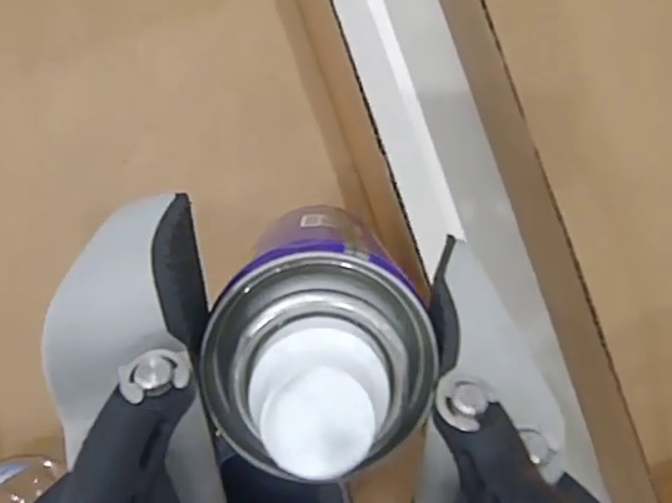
1. Does the width of the white cap exceed 0.01m? Return a boolean.
true
